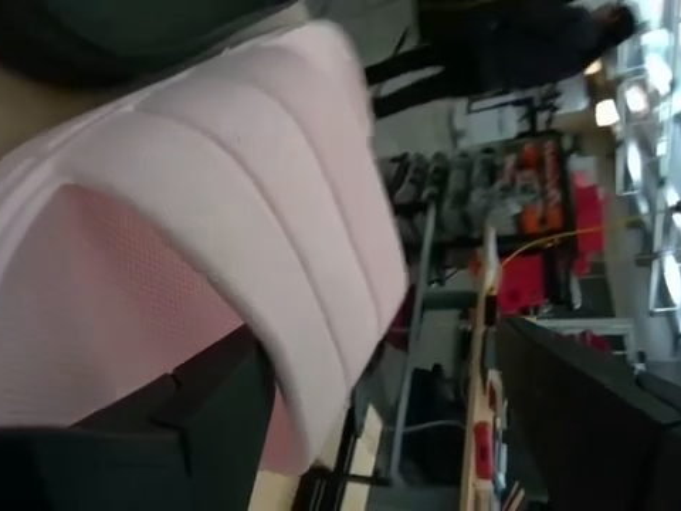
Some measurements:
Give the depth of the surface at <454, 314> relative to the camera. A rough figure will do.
2.89 metres
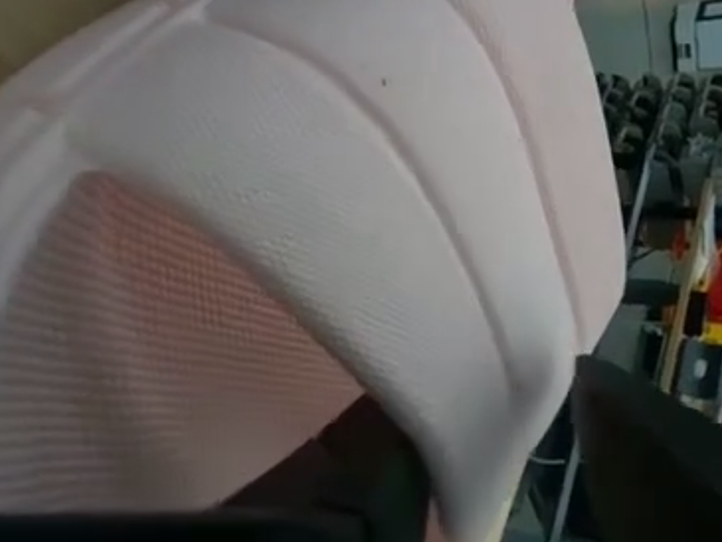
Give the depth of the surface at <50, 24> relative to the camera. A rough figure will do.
0.26 metres
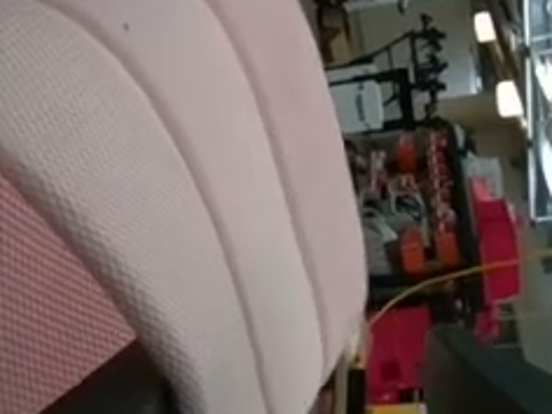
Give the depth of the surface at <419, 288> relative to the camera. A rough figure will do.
2.87 metres
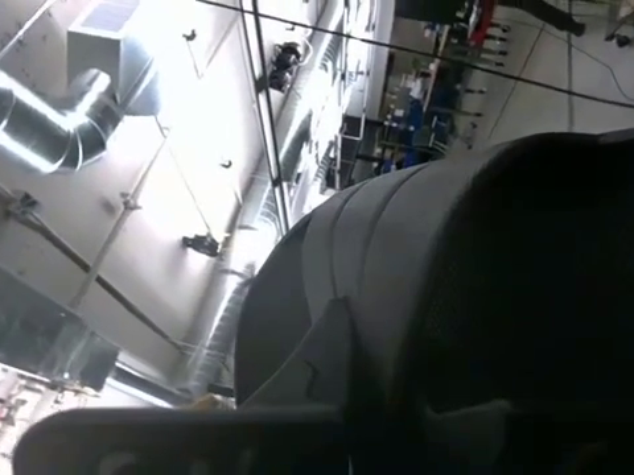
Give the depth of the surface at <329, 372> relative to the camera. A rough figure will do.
0.07 metres
